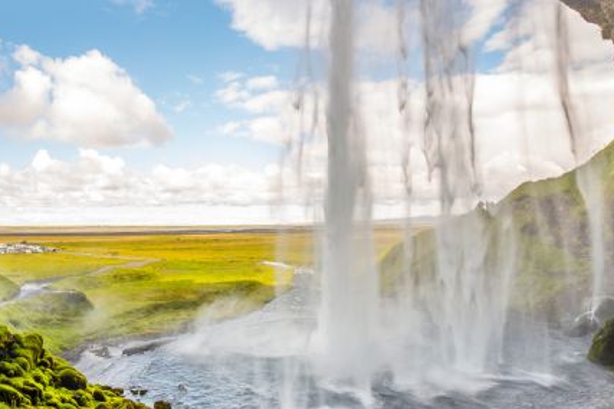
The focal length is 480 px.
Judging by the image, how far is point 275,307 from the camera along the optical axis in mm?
66441

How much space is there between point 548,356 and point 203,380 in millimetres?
26286

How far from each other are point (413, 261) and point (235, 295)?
27.9 meters

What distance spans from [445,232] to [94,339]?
3596 cm

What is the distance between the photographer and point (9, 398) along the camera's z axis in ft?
68.2

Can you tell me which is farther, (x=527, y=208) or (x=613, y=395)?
(x=527, y=208)

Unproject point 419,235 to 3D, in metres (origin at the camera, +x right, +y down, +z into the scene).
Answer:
(18.06, 4.97, 83.46)

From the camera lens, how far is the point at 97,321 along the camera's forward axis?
2049 inches

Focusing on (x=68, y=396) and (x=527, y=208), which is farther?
(x=527, y=208)

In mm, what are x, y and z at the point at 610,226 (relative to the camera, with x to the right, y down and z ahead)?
(31105, 2113, 54690)

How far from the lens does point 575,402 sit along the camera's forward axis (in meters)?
29.3

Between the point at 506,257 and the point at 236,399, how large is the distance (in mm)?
46892

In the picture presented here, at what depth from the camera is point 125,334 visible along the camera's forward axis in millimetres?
48661

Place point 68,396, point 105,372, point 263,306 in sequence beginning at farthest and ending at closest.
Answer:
point 263,306, point 105,372, point 68,396

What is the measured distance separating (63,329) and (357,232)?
32762 millimetres

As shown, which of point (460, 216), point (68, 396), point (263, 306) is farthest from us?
point (263, 306)

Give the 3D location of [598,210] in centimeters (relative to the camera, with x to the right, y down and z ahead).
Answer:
(3138, 49, 5709)

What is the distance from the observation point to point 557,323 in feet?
169

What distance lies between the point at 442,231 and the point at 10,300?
51526mm

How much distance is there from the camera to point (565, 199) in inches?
2532

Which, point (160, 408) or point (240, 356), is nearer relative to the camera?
point (160, 408)

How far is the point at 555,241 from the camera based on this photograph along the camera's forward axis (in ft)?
206

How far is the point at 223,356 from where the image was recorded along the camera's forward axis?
39.1 metres
